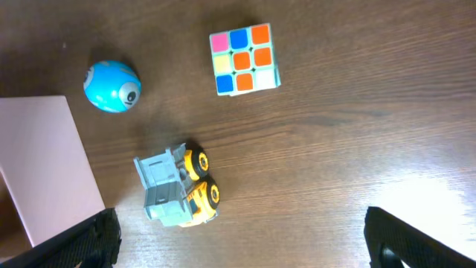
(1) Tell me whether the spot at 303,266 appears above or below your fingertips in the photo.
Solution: below
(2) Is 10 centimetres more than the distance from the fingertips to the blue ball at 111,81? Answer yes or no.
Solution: no
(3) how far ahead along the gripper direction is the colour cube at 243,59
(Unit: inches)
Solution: 6.1 inches
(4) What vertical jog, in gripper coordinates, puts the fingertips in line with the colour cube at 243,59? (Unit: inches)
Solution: up 1.6 inches
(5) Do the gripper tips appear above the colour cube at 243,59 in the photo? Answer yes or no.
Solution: no
